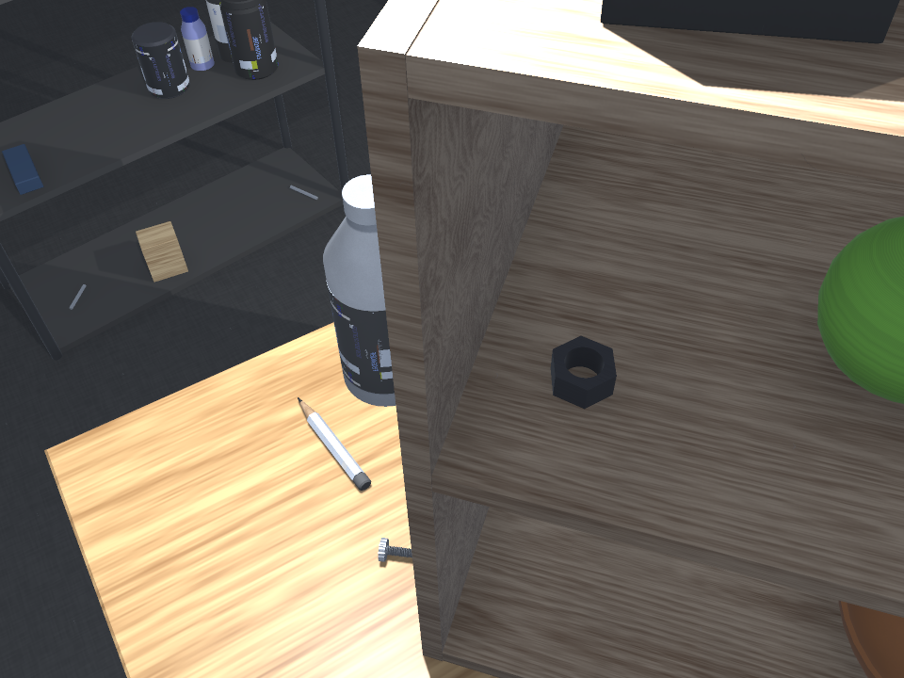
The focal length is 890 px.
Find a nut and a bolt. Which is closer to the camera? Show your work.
Nut: at (587, 358), depth ≈ 38.7 cm
Bolt: at (392, 550), depth ≈ 54.9 cm
Depths: 38.7 < 54.9
Closer: nut
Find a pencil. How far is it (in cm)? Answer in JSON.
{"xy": [336, 447], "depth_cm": 59.8}
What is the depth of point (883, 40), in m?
0.210
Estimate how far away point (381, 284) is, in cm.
53.8
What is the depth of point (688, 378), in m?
0.388
